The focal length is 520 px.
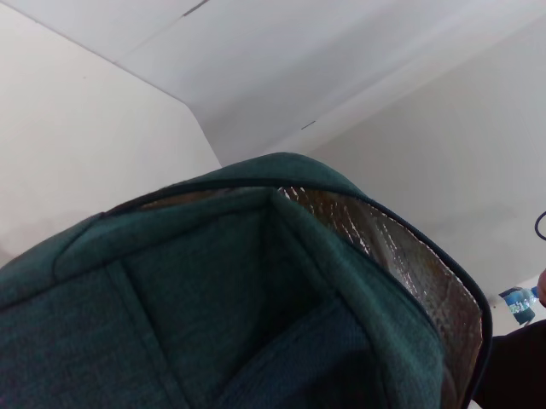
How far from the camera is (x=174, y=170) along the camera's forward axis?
0.638 meters

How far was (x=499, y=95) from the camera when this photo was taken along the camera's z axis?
62.20 inches

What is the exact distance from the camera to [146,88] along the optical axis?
0.693m

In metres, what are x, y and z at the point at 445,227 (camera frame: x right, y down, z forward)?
(0.564, 0.063, 1.655)

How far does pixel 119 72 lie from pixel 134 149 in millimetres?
129

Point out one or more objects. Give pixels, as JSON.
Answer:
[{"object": "bag", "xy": [212, 290]}]

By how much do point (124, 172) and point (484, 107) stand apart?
1.371 metres

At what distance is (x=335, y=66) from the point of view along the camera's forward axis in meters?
1.029

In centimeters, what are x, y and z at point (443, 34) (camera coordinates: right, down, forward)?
(39.6, -39.1, 118.5)

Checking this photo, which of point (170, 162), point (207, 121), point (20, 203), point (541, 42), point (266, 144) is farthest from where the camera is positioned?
point (541, 42)

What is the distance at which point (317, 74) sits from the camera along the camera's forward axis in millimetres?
1015

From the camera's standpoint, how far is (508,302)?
176.1cm

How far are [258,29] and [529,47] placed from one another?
1.168 meters

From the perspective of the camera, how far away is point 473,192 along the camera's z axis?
1629mm

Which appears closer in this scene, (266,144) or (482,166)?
(266,144)

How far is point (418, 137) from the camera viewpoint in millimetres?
1627

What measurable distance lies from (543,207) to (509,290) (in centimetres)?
30.5

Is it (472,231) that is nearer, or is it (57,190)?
(57,190)
